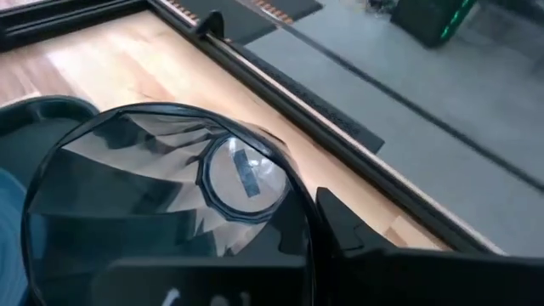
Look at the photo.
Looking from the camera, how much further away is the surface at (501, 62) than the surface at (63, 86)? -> That's about 72.2 inches.
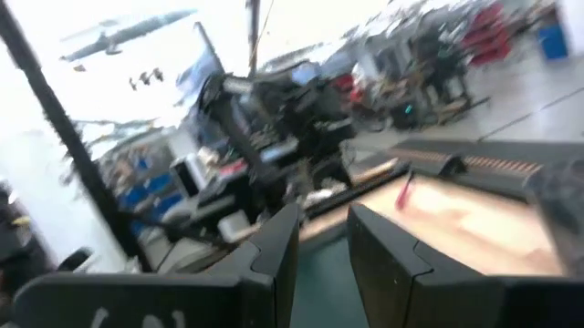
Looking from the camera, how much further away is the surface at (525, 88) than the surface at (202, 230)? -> That's about 127.1 inches.
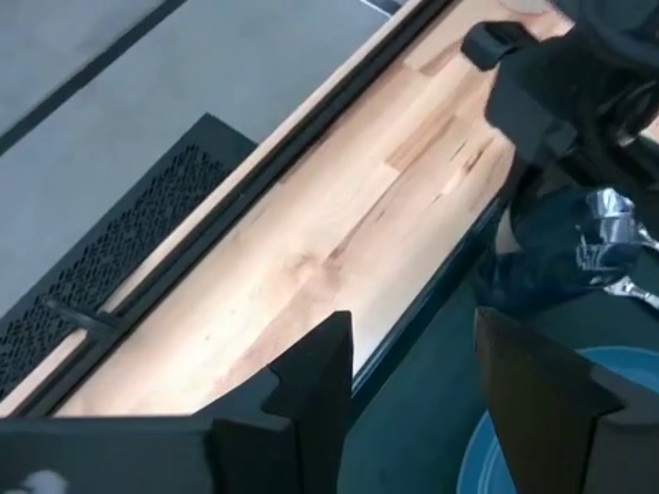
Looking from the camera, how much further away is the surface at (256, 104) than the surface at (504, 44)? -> That's about 52.3 inches.
